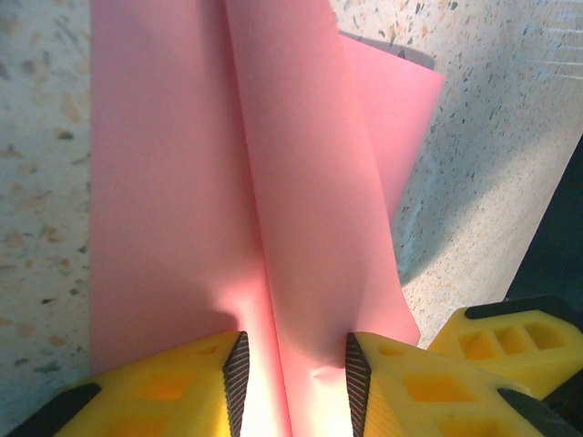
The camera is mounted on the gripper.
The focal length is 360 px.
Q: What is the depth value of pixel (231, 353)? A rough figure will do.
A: 8 centimeters
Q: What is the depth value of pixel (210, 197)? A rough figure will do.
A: 7 centimeters
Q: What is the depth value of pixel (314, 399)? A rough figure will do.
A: 11 centimeters
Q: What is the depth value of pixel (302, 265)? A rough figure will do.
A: 8 centimeters
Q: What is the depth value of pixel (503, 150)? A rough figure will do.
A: 21 centimeters
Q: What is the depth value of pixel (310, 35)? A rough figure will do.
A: 6 centimeters
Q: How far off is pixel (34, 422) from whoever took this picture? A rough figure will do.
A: 5 centimeters
